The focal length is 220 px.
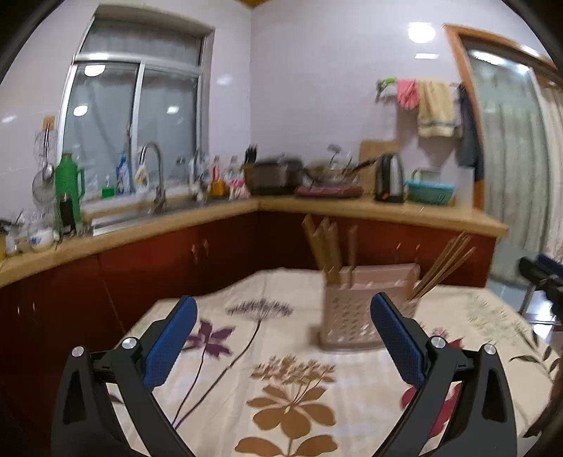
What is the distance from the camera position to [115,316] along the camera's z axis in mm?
538

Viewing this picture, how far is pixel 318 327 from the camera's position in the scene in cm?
42.9

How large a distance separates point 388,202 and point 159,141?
1498 millimetres

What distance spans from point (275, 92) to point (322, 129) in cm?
55.8

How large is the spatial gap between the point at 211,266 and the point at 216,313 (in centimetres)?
42.6

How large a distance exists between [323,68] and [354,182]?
93.2cm

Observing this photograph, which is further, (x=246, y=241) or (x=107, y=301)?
(x=246, y=241)

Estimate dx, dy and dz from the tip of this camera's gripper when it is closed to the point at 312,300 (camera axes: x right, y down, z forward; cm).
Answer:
(7.7, 13.3, 41.4)

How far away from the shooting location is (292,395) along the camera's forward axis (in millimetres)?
264

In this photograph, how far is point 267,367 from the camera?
0.323m

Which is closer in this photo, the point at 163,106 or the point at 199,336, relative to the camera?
the point at 199,336

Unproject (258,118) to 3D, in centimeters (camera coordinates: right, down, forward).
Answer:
(-21.2, -100.1, 162.6)

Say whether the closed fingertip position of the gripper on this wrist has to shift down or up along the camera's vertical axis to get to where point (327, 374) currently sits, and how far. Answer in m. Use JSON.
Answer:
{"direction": "down", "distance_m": 0.196}

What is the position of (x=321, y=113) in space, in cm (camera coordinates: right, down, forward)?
(26.8, -86.6, 131.7)

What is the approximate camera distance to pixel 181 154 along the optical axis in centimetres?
141.1

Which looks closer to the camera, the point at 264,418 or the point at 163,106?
the point at 264,418

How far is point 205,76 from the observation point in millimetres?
1276

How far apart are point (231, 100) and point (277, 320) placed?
1694mm

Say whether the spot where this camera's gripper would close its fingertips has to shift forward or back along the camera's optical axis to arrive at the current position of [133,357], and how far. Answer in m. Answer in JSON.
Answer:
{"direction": "back", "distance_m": 0.073}

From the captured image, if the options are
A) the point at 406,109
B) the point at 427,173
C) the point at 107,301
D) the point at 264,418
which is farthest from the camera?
the point at 406,109

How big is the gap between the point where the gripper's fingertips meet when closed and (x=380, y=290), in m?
0.237

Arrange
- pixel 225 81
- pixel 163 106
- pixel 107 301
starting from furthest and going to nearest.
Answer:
1. pixel 225 81
2. pixel 163 106
3. pixel 107 301

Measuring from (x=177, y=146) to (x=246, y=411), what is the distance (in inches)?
64.55

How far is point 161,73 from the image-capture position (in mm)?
1096

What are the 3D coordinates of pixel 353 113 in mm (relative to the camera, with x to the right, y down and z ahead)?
(458, -810, 1192)

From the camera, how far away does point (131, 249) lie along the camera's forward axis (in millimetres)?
580

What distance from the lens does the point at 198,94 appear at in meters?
1.325
